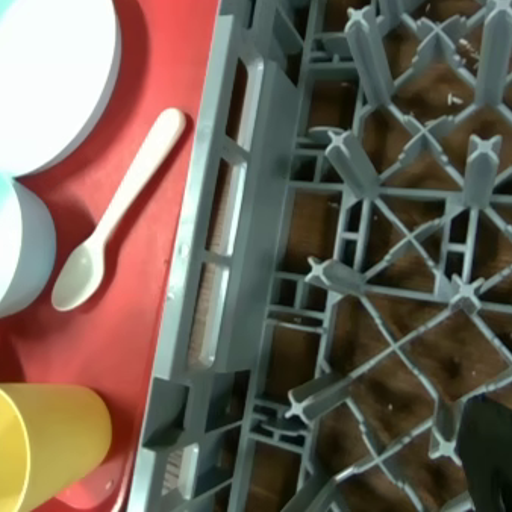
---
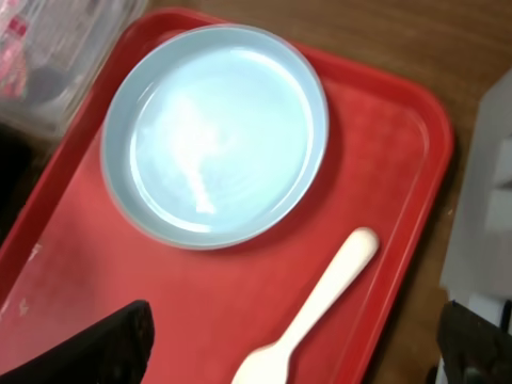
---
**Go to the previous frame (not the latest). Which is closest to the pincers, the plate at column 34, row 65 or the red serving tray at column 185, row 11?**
The red serving tray.

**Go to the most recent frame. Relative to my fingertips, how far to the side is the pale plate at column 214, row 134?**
Left by 70 millimeters.

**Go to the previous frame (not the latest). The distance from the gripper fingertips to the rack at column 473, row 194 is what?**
Approx. 178 millimeters.

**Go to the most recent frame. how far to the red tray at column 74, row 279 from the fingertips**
Approx. 265 millimeters.

